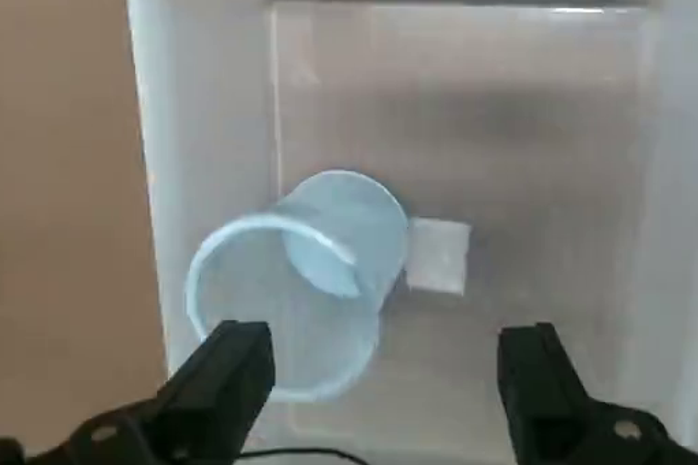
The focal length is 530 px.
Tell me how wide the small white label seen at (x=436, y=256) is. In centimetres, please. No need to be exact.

approx. 3 centimetres

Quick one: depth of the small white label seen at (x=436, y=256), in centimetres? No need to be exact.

approx. 32 centimetres

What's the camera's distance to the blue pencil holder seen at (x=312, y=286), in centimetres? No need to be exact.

approx. 34 centimetres

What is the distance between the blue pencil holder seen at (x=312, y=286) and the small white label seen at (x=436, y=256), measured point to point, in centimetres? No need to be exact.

approx. 8 centimetres

